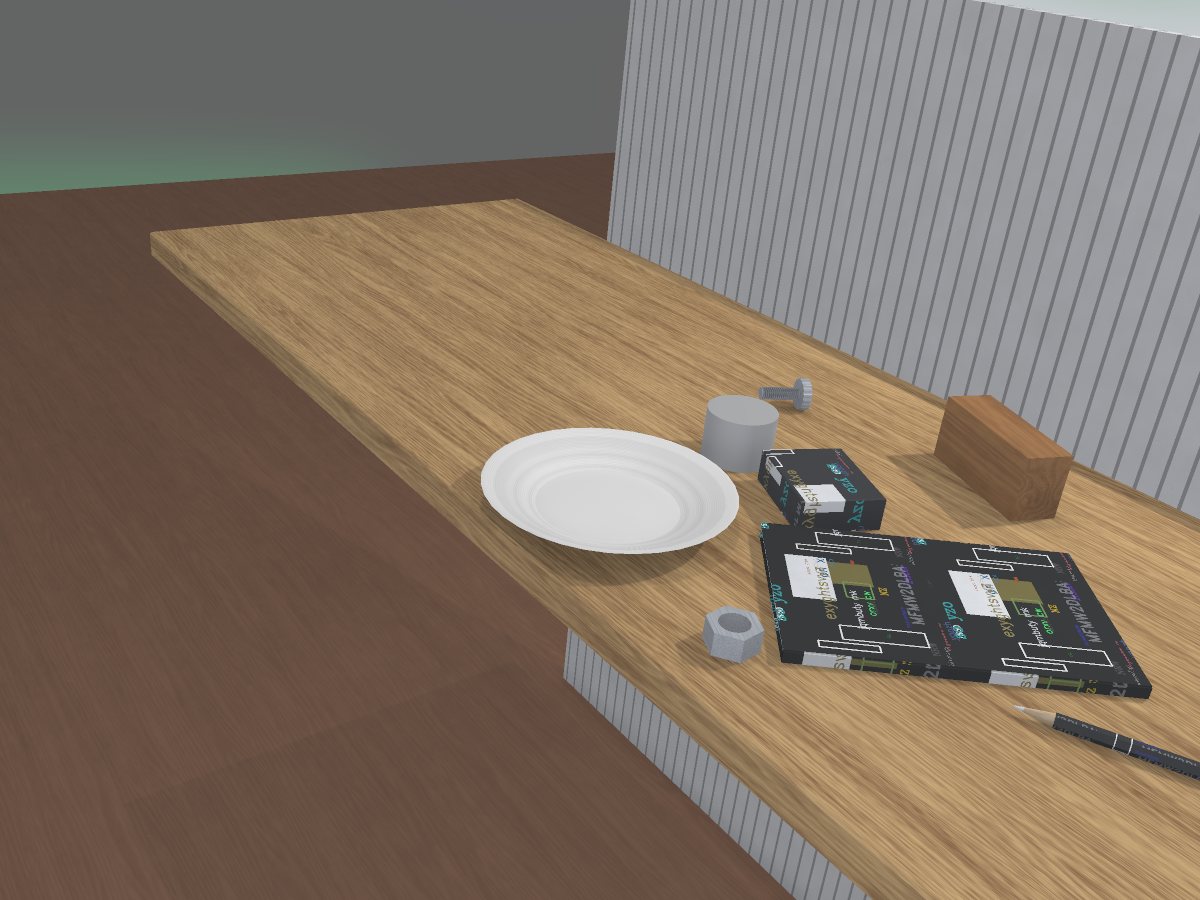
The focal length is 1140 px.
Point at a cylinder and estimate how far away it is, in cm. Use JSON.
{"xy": [738, 432], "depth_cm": 90.0}
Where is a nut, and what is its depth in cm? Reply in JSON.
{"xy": [732, 634], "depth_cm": 68.6}
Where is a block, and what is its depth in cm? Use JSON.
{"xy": [1002, 457], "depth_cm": 89.0}
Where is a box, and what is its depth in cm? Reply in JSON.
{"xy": [821, 489], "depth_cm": 84.4}
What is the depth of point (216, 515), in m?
2.532
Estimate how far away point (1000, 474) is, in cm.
89.3
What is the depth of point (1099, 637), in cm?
73.5
